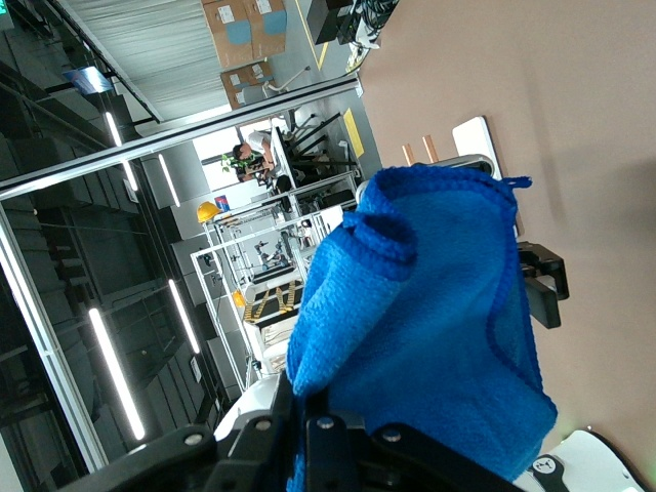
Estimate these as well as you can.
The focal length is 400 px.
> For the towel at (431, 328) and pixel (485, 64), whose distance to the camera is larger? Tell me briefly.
Of the towel at (431, 328) and pixel (485, 64), the one with the larger depth is pixel (485, 64).
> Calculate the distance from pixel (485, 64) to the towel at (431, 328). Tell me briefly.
Measured point to point, pixel (485, 64) and the towel at (431, 328) are 0.675 m apart.
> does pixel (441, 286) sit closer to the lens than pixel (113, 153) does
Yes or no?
yes
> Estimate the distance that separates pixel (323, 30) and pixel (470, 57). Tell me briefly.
In the real scene, pixel (323, 30) and pixel (470, 57) are separated by 0.606 m, point to point.
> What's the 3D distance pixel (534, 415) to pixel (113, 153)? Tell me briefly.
The straight-line distance between pixel (534, 415) and pixel (113, 153) is 1.381 m.
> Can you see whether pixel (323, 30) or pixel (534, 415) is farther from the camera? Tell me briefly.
Of pixel (323, 30) and pixel (534, 415), the one sitting further away is pixel (323, 30).
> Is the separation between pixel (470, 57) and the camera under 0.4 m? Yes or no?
no
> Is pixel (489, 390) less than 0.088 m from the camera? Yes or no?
no
